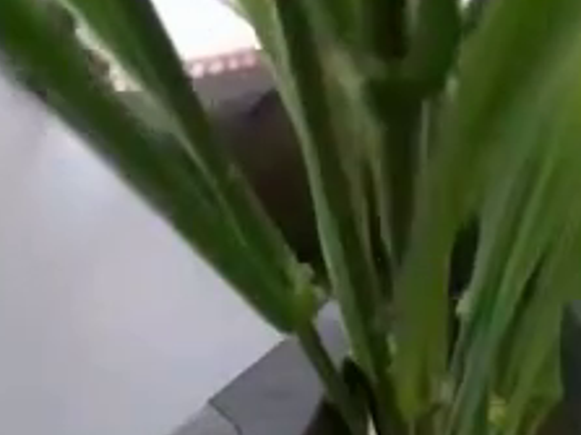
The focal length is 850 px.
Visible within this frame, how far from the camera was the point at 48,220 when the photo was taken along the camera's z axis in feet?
1.287

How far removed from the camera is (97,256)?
0.383 m

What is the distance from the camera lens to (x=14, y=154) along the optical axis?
0.418m

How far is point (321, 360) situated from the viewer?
0.278 ft

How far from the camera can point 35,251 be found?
1.225 ft

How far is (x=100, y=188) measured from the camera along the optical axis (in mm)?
418

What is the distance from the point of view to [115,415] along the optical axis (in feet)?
1.053

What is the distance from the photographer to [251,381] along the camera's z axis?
8.1 centimetres

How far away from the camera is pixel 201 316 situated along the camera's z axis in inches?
14.68
